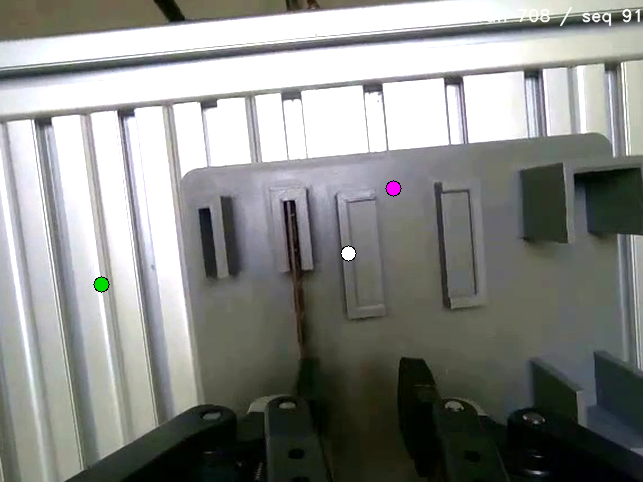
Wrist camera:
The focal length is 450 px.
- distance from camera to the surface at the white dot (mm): 202
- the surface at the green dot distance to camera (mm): 217
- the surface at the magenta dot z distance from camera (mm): 206
